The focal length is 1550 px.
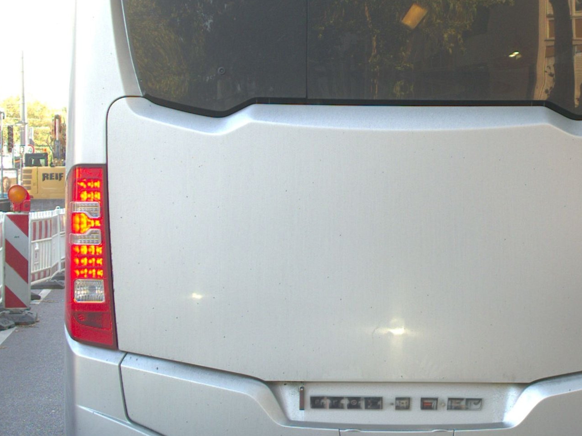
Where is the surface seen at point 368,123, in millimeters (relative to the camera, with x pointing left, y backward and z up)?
(-282, -5680, 345)

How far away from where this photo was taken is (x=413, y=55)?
5.66m

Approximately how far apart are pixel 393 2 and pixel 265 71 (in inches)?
20.8

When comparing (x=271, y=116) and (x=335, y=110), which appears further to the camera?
(x=271, y=116)

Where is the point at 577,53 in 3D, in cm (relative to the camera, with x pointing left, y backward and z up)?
(-105, -570, 60)

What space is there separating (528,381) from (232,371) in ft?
3.57

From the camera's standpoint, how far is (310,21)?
567 centimetres

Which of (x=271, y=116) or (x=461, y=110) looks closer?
(x=461, y=110)

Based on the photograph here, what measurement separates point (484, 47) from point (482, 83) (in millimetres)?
128

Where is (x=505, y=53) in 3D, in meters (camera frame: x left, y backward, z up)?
(-0.78, -5.66, 0.60)

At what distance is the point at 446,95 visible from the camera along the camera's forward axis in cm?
570

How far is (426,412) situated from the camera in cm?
573

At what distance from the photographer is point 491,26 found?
572cm

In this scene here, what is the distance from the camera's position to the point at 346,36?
5.74 meters

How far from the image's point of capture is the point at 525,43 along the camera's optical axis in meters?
5.69

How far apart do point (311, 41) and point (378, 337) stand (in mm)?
1103

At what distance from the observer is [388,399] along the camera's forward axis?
5.70m

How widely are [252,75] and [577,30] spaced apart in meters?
1.20

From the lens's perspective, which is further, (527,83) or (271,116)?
(271,116)

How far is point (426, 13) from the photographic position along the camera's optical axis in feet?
18.6

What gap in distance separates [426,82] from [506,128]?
0.34 m
